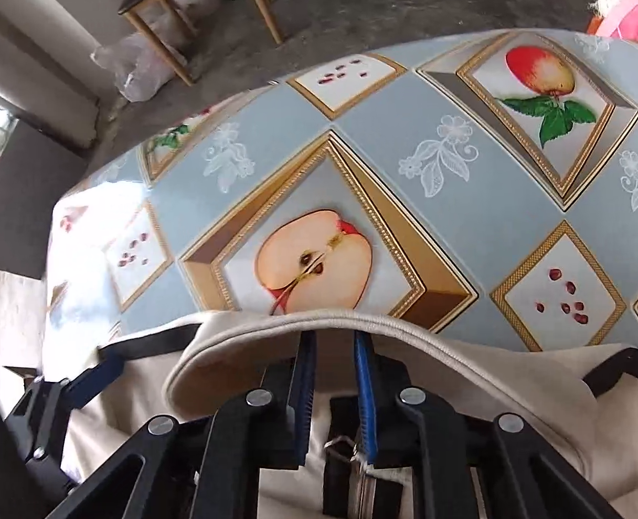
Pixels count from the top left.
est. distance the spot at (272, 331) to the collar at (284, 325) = 0.5 cm
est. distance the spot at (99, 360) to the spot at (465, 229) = 26.8 cm
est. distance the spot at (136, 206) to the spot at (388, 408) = 24.2 cm
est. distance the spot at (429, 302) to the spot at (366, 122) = 11.7 cm
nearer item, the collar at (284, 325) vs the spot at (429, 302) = The collar at (284, 325)
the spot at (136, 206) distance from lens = 23.2 cm
